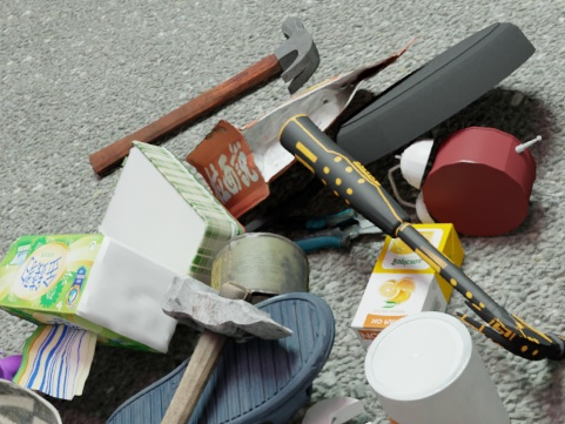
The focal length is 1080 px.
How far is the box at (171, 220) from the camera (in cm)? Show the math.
Edges: (122, 166), (243, 232)
Actual size ≈ 13.7 cm
Size in the image = √((243 - 122)² + (232 - 166)²) = 138 px
Distance = focal length × actual size / size in the image = 1080 × 13.7 / 138 = 107.2 cm
